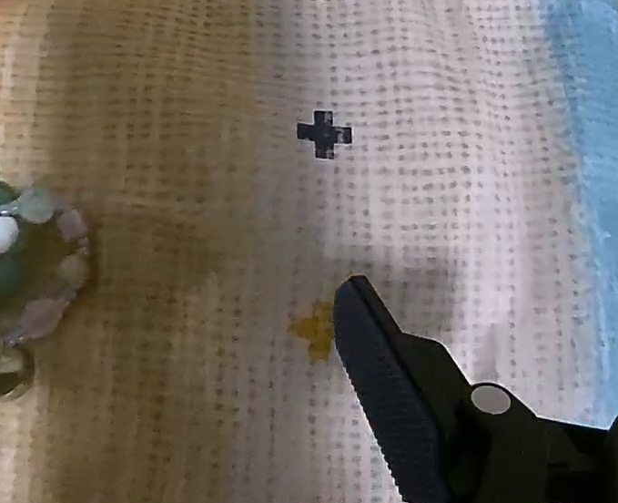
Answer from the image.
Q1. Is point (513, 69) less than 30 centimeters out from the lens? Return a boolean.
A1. True

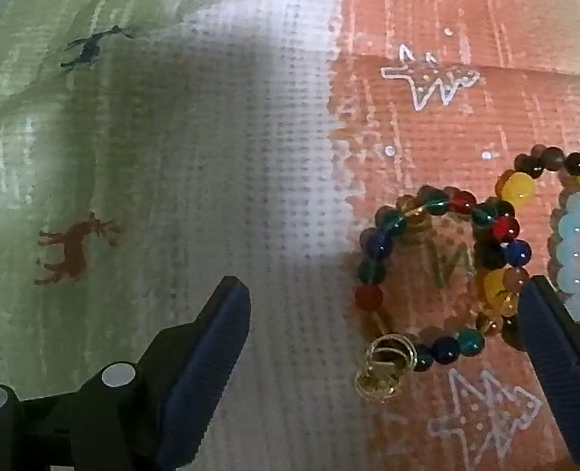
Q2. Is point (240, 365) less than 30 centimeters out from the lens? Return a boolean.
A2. True

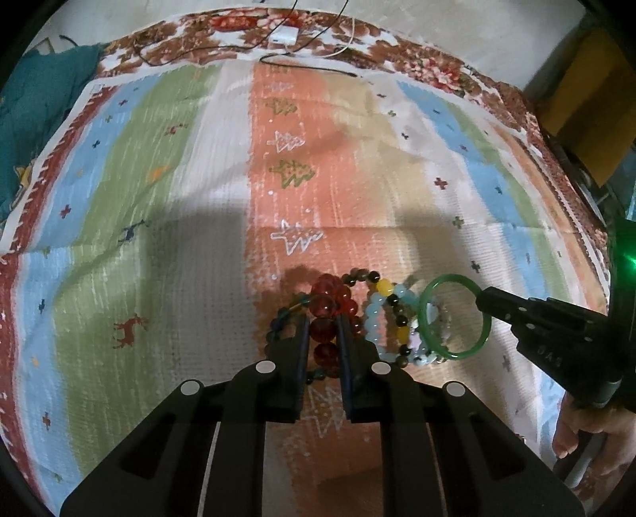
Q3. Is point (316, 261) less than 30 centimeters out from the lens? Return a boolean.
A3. True

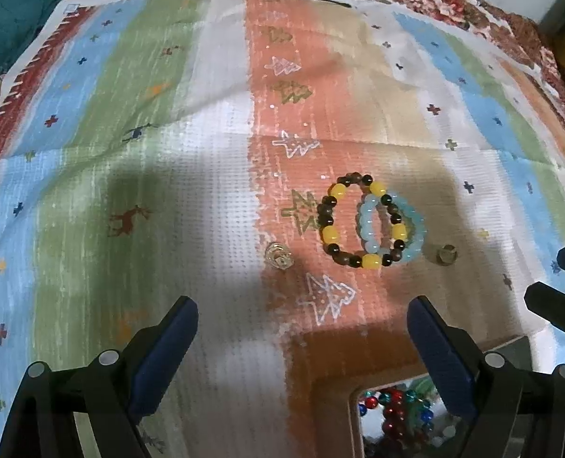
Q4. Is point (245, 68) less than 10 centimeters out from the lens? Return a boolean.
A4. False

